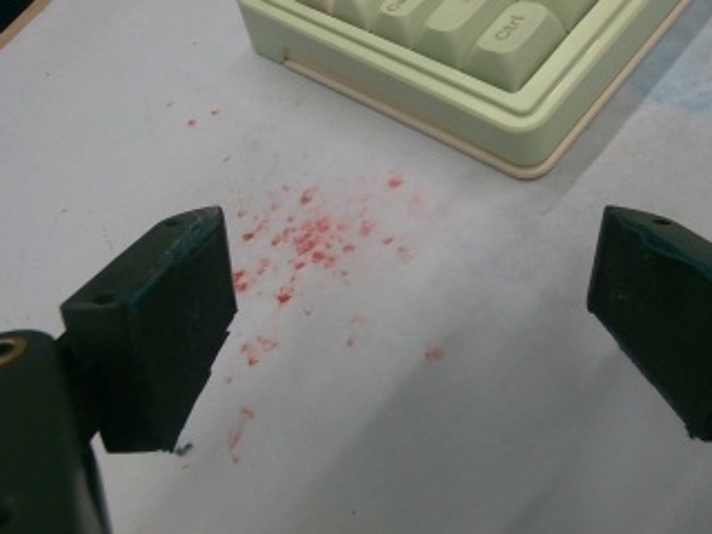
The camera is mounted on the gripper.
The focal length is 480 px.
For this image, determine the depth of the point at <334, 194>. Answer in meters. 0.163
How far does the point at <388, 410> lie from the point of view of this shot, in meters? 0.123
Give me the range from the camera to the point at <428, 332>. Answer in meters. 0.127
